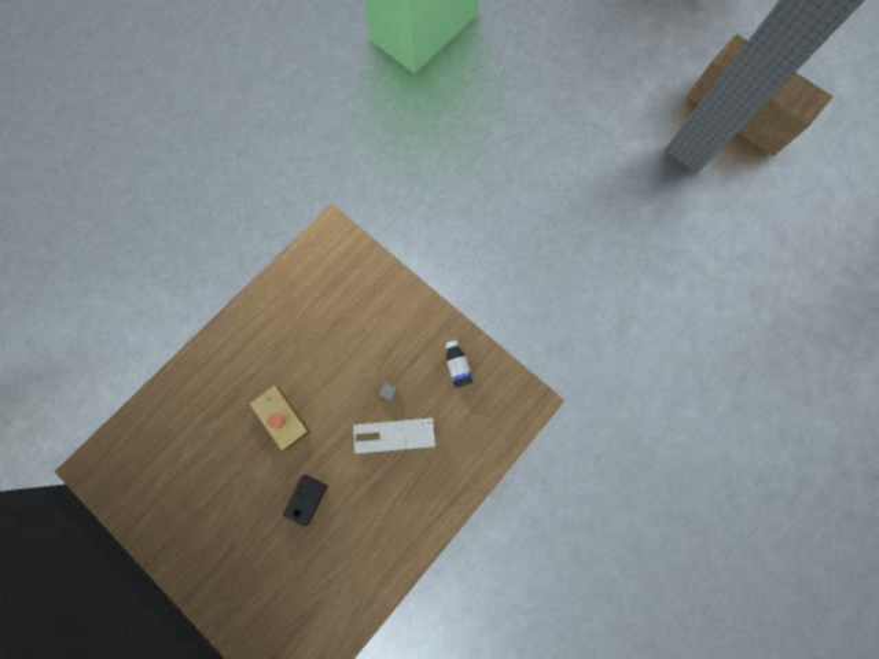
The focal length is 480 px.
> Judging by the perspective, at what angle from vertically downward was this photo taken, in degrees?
13°
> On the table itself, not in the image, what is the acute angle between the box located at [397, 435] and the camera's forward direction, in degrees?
84°
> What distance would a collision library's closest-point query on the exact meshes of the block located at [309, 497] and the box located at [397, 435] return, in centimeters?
10.2 cm
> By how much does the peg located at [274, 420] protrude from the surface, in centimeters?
2.6 cm
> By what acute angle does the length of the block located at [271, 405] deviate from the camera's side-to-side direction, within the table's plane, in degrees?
52°
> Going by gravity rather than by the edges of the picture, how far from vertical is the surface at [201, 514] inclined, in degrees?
90°
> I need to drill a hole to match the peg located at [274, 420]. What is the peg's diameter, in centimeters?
3.6 cm
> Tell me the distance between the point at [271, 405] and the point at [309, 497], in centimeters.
23.5 cm
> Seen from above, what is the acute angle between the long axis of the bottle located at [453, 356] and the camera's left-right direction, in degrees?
74°
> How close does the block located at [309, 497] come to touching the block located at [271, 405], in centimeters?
7.6 cm
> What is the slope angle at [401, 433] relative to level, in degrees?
0°
